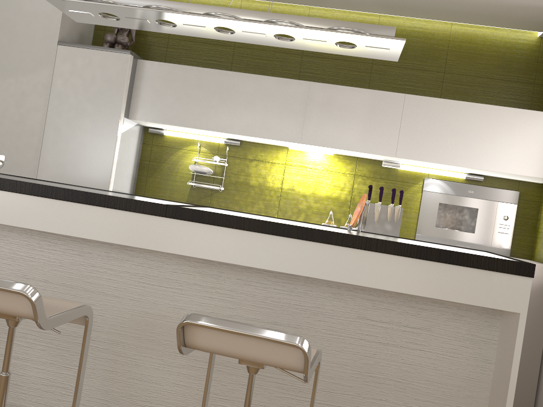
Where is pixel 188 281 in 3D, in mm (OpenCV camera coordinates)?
(-373, 353, 2417)

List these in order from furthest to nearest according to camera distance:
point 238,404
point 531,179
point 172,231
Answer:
1. point 531,179
2. point 238,404
3. point 172,231

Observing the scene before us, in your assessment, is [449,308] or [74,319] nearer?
[74,319]

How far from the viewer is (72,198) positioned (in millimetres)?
2269

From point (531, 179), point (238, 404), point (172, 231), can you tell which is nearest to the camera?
point (172, 231)

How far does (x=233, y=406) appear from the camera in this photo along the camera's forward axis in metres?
2.38

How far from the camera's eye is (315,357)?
1.73 meters

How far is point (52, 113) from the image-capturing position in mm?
3728

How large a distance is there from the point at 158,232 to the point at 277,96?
1.75m

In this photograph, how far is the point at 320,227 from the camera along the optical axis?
8.36ft

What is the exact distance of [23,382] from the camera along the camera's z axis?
2507 mm

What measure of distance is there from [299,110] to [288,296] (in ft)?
5.46

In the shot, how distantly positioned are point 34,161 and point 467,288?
299 centimetres

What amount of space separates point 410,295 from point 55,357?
1636 mm

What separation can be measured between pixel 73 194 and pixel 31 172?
170 cm

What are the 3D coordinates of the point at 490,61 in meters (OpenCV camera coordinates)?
(1.58, -1.02, 3.82)

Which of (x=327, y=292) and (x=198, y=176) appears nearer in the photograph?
(x=327, y=292)

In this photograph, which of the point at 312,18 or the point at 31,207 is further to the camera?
the point at 312,18

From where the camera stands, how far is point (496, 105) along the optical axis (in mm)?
3487

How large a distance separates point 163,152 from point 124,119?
1.52 feet

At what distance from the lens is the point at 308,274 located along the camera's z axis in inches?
84.5

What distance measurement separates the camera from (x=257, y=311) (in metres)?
2.38

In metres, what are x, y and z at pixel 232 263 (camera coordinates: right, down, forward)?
(-0.16, 0.24, 2.18)
